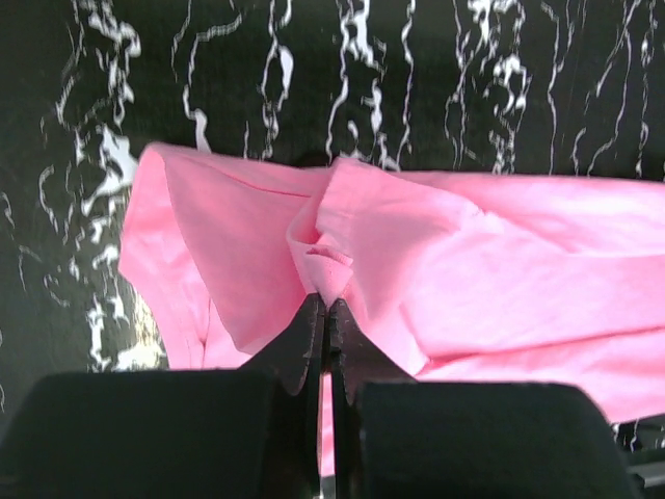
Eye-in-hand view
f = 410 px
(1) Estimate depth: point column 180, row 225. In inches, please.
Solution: The depth is 10.3 inches.
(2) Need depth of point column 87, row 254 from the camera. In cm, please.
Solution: The depth is 27.4 centimeters.
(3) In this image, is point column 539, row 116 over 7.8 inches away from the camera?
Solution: yes
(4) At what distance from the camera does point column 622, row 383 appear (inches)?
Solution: 16.7 inches or so.
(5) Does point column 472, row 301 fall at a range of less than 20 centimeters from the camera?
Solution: no
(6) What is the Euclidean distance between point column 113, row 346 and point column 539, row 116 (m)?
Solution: Around 0.383 meters, point to point.
